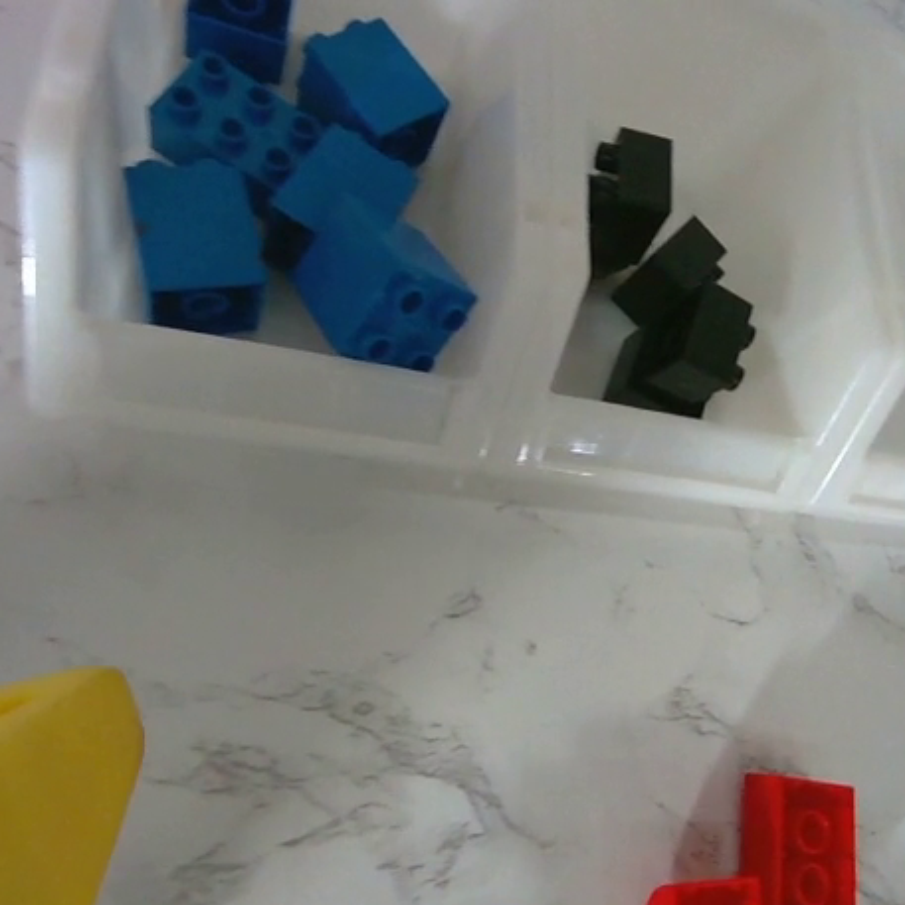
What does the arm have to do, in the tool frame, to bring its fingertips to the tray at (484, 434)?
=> 0.5 inches to the left, 1.2 inches down, 5.3 inches forward.
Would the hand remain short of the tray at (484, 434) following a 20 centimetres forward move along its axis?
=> Nope.
